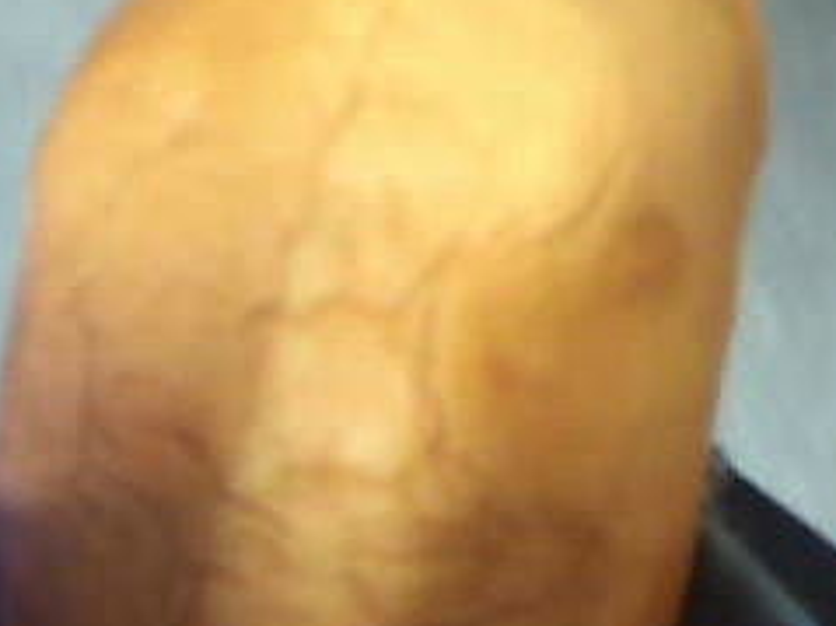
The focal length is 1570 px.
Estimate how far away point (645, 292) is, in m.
0.10
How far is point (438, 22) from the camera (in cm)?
9.4
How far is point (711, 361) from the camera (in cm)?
10.7
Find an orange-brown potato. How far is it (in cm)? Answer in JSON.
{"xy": [355, 393], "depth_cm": 9.1}
